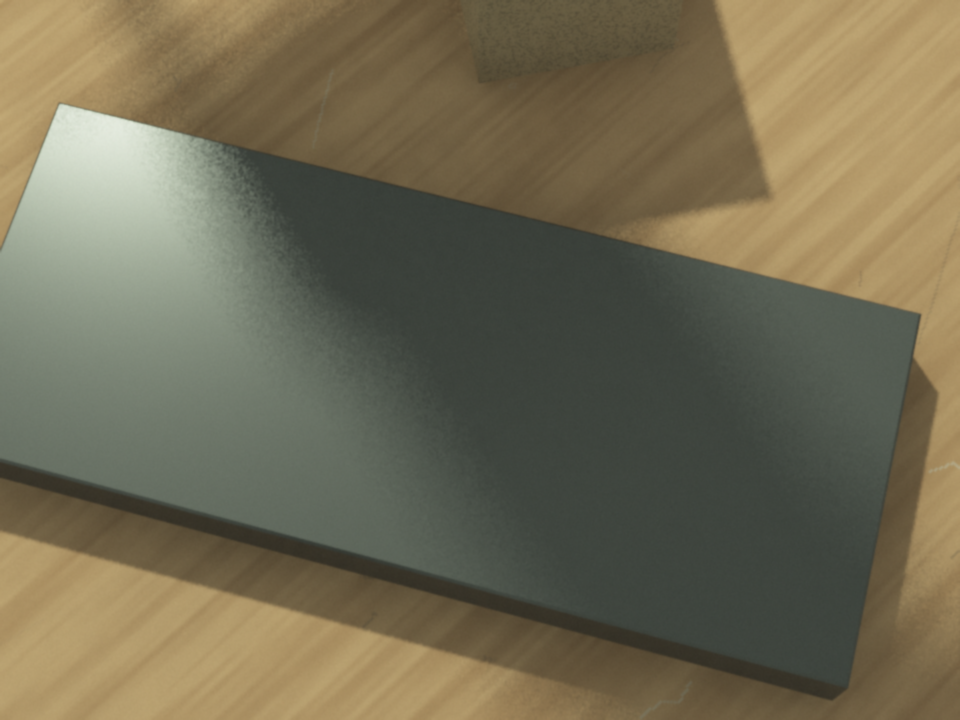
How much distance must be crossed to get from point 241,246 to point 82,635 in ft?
0.378

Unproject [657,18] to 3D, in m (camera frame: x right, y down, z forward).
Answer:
(0.053, -0.101, 0.500)

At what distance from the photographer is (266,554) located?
0.466 metres

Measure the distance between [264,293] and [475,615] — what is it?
4.17 inches

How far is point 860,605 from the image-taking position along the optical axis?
1.436 feet

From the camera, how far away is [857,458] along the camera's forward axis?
45.1cm

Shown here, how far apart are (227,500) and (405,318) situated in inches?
2.74

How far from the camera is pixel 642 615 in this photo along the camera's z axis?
1.433ft

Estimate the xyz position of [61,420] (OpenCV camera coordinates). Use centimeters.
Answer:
(-11.3, 1.6, 45.5)

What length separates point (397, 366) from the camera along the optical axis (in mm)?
460

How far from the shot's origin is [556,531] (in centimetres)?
44.5

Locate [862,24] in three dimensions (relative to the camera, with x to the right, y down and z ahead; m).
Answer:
(0.118, -0.104, 0.522)

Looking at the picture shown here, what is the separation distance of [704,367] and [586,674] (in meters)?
0.089

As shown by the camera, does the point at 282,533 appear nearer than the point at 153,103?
Yes

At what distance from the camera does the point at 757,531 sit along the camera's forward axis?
44.4 cm

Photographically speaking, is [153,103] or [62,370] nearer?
[62,370]

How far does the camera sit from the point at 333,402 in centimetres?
45.7

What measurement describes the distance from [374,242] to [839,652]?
0.550ft

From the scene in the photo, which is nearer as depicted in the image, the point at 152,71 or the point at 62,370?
the point at 62,370

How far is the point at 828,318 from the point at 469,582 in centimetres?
12.3

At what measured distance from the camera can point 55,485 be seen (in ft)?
1.515
